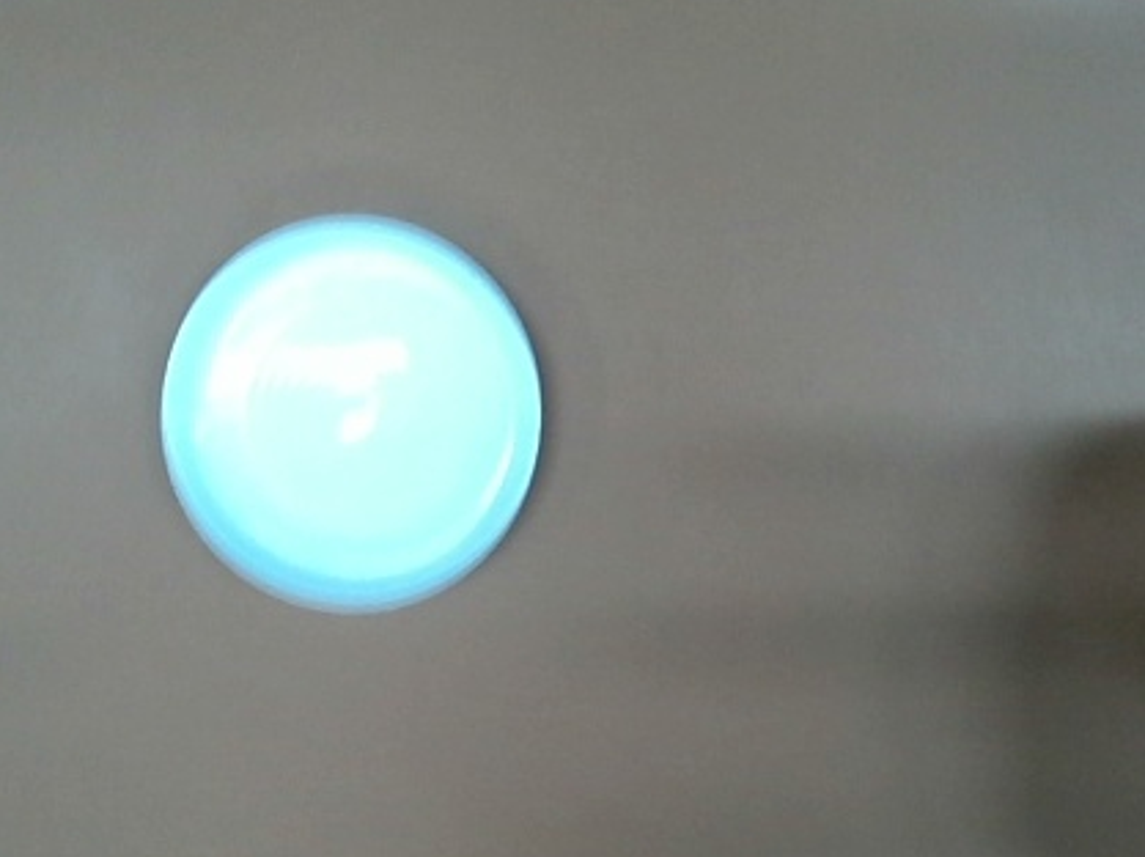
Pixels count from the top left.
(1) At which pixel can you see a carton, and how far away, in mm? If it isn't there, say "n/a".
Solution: n/a
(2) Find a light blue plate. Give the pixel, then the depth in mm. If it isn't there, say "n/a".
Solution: (350, 413), 527 millimetres
